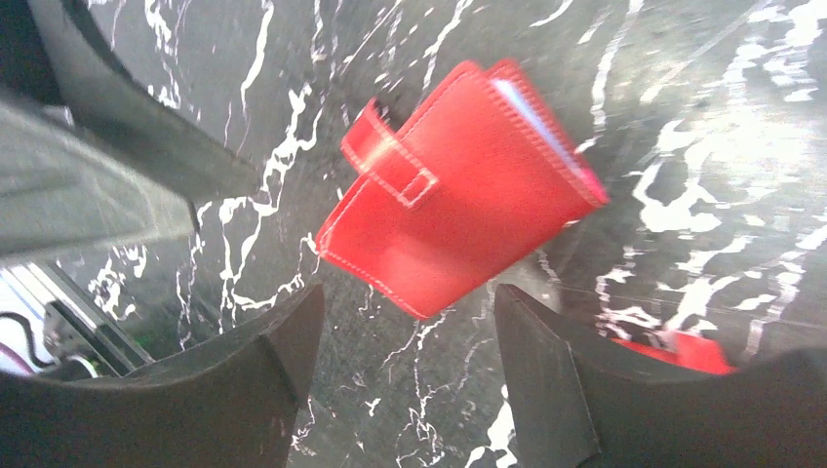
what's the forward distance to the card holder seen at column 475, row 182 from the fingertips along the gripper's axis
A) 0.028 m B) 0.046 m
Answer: B
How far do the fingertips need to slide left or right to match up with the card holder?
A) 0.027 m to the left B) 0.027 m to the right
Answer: B
